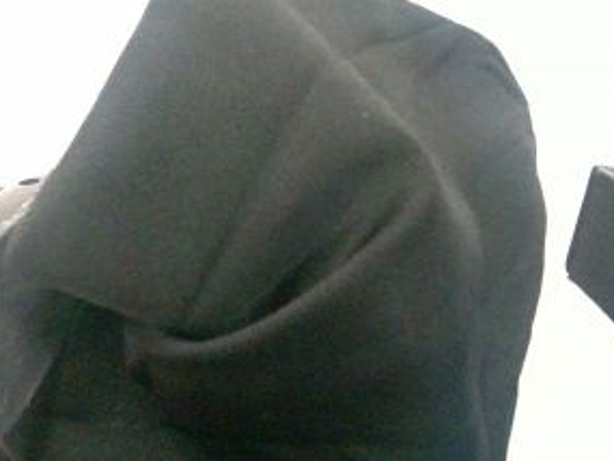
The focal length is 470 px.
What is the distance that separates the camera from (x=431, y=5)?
23.4 cm

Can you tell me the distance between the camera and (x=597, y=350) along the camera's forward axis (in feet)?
0.583

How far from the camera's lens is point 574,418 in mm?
165

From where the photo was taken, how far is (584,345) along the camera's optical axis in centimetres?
17.7

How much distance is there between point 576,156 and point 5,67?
240mm

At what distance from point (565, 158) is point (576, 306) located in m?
0.071

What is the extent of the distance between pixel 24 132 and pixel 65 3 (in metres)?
0.062

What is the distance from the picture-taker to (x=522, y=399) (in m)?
0.163

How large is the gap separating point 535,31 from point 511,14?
1.6 centimetres

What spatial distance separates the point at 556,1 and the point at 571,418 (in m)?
0.223

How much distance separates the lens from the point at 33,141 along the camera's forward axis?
15.9 cm

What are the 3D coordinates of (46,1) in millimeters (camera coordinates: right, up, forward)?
(-104, 91, 183)

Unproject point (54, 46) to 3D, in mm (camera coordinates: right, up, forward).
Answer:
(-96, 70, 175)

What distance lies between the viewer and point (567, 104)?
228 millimetres

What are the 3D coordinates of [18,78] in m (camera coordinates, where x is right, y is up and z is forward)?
(-0.104, 0.055, 0.167)

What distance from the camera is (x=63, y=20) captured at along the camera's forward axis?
181mm

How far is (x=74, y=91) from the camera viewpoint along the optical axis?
0.170 m

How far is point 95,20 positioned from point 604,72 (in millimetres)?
249
